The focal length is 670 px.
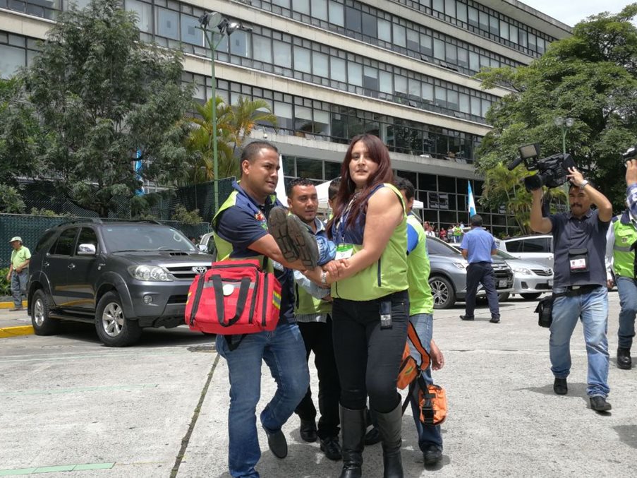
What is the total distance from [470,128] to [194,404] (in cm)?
4088

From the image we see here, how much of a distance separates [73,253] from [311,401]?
6.90 metres

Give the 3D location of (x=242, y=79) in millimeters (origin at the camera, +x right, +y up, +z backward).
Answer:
(-3497, 7309, -30575)

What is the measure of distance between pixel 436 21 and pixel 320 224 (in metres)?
39.6

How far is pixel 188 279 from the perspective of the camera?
9176 mm

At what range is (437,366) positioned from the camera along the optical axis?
13.4 feet

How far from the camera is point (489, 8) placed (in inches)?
1806

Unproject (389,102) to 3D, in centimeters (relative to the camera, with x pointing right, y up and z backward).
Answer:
(401, 767, -3775)

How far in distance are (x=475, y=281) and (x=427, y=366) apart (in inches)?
305

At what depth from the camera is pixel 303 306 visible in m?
4.12

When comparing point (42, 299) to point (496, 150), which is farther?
point (496, 150)

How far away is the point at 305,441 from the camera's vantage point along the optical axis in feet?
14.8

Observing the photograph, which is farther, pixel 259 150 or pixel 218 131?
pixel 218 131

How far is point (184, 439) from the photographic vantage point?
15.0ft

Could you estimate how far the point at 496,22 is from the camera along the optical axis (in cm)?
4658

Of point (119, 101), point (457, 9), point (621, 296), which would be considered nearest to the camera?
point (621, 296)

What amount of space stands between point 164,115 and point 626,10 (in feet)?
84.1

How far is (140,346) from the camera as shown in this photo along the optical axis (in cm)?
929

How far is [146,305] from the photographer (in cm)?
880

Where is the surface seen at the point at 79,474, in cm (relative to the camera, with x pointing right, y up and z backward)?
(-142, -140, -394)

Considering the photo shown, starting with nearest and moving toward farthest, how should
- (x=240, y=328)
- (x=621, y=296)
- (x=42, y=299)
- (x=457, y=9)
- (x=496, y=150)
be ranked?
(x=240, y=328), (x=621, y=296), (x=42, y=299), (x=496, y=150), (x=457, y=9)

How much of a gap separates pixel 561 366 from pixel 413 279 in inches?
90.8

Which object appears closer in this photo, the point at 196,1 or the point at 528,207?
the point at 196,1
